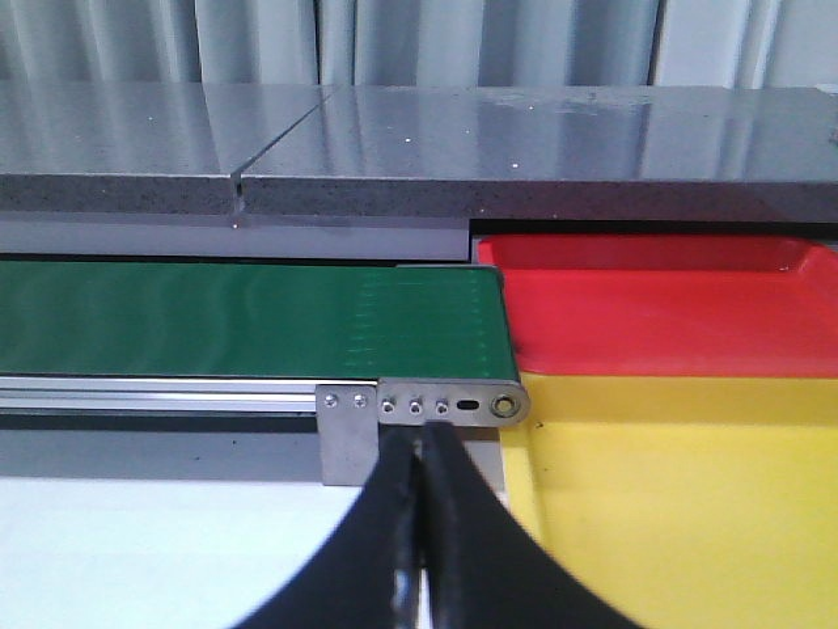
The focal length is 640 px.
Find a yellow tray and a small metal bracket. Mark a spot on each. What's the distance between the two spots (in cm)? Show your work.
Yellow tray: pixel (682, 494), depth ≈ 35.8 cm
Small metal bracket: pixel (347, 406), depth ≈ 34.5 cm
Gap in the image plane ≈ 19.0 cm
Depth gap = 35.8 - 34.5 = 1.3 cm
Straight-line distance = √(gap in the image plane² + depth gap²) = √(19.0² + 1.3²) = 19.0 cm
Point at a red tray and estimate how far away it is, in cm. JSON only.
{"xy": [597, 304], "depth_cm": 56.5}
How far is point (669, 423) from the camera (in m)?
0.412
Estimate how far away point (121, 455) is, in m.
0.396
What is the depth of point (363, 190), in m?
0.604
